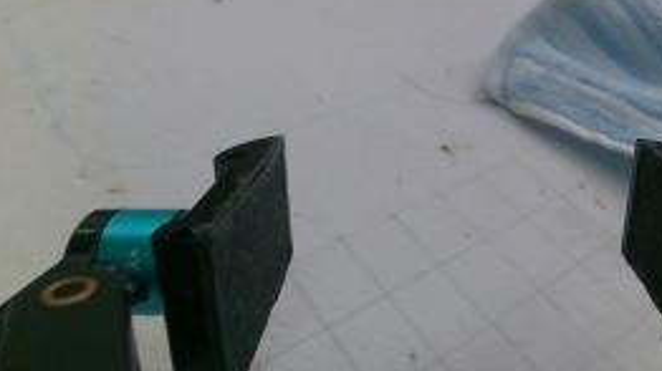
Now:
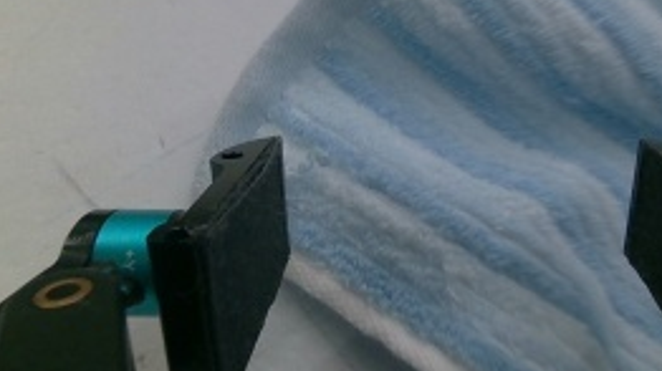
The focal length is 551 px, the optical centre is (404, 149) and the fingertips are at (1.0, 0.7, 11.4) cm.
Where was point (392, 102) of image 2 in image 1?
[581, 57]
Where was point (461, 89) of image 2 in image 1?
[618, 55]
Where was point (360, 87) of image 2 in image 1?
[564, 49]
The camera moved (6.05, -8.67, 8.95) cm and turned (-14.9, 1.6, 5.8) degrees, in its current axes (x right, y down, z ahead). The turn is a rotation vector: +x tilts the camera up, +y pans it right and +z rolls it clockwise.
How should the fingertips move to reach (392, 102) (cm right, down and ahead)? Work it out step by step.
Match in image 1: (581, 57)
Lens distortion: small
With the camera's turn undone = (581, 57) rotated by (14.9, -1.6, -5.8) degrees = (560, -118)
Parallax in y = -118 - 102 = -220 px
Pixels from centre = -118 - 149 = -267 px
Depth = (focal length * move down - pixels from centre * move ahead) / parallax = (551 * (-8.67) - (-267) * 8.95) / (-220) = (-4777.17 - (-2389.65)) / (-220) = -2387.52 / (-220) = 10.9 cm
Right of the camera = (x - centre x) * depth / focal length = (392 - 404) * 10.9 / 551 = -0.2 cm
Down from the camera = (y - centre y) * depth / focal length = (102 - 149) * 10.9 / 551 = -0.9 cm
From the fingertips = (right, down, depth) - fingertips = (-0.2, -0.9, 10.9) - (1.0, 0.7, 11.4) = (-1.2, -1.6, -0.5) cm
Between the fingers? maybe
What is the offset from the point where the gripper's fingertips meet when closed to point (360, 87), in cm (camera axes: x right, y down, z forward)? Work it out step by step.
Match in image 1: (564, 49)
Lens distortion: small
With the camera's turn undone = (564, 49) rotated by (14.9, -1.6, -5.8) degrees = (542, -125)
Parallax in y = -125 - 87 = -212 px
Pixels from centre = -125 - 149 = -274 px
Depth = (focal length * move down - pixels from centre * move ahead) / parallax = (551 * (-8.67) - (-274) * 8.95) / (-212) = (-4777.17 - (-2452.3)) / (-212) = -2324.87 / (-212) = 11.0 cm
Right of the camera = (x - centre x) * depth / focal length = (360 - 404) * 11.0 / 551 = -0.9 cm
Down from the camera = (y - centre y) * depth / focal length = (87 - 149) * 11.0 / 551 = -1.2 cm
From the fingertips = (right, down, depth) - fingertips = (-0.9, -1.2, 11.0) - (1.0, 0.7, 11.4) = (-1.9, -1.9, -0.4) cm
Between the fingers? no
